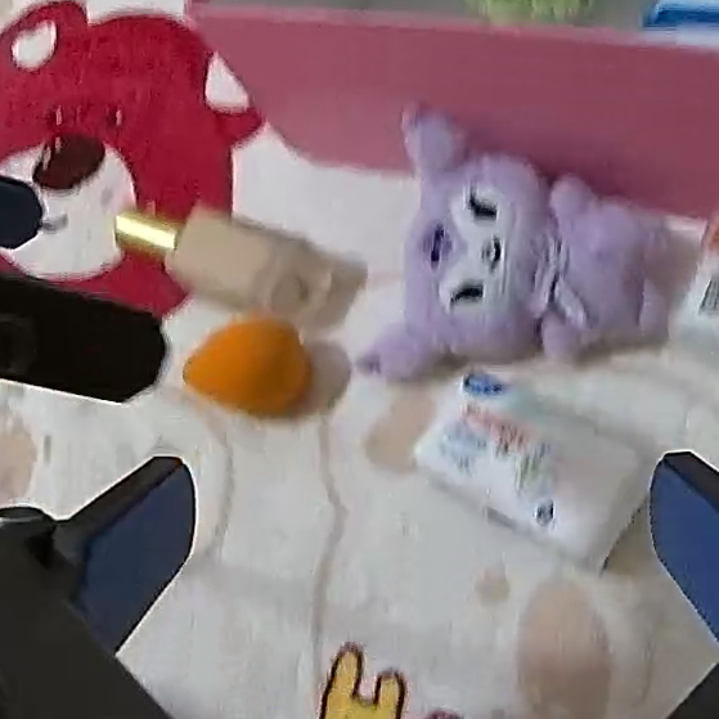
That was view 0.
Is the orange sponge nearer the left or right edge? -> Left.
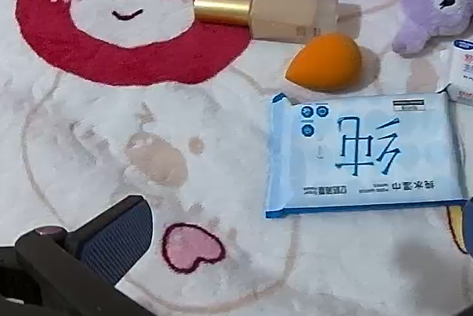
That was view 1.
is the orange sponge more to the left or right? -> Right.
